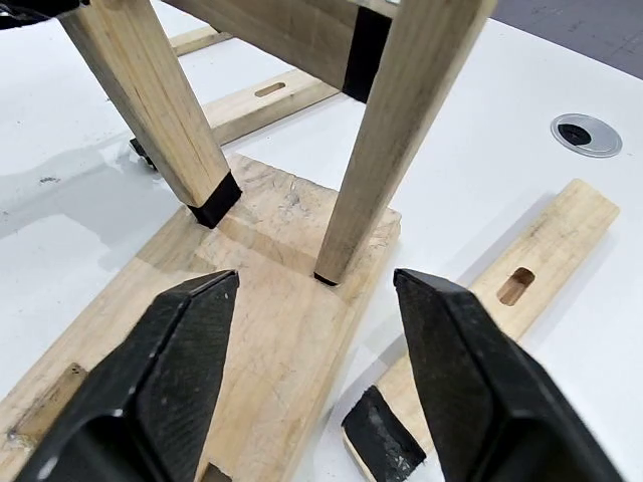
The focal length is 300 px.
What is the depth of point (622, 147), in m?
0.255
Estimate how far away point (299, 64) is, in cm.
10.1
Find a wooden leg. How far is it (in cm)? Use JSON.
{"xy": [119, 37], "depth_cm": 11.4}
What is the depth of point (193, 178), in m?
0.168
